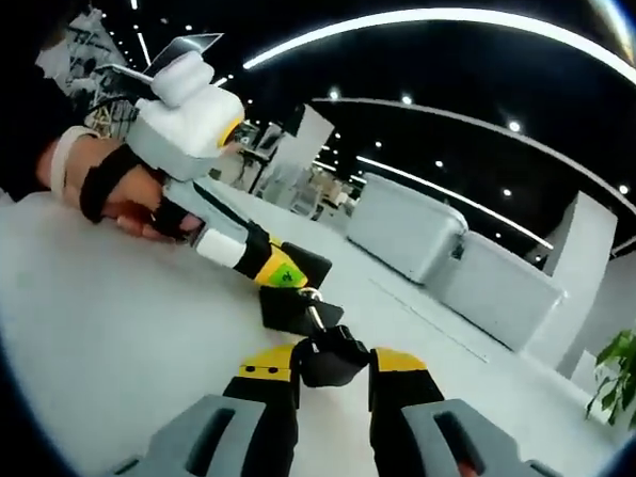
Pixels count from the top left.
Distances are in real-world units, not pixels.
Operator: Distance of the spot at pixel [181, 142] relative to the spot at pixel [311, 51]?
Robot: Approximately 396.9 cm.
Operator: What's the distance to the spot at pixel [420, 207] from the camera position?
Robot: Depth: 69.3 cm.
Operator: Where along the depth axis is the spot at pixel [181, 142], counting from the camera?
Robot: That's 10.3 cm.
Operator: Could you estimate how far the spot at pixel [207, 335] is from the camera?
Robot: Looks like 11.0 cm.
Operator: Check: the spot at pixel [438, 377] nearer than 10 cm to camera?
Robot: nope
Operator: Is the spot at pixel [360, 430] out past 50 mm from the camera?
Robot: yep
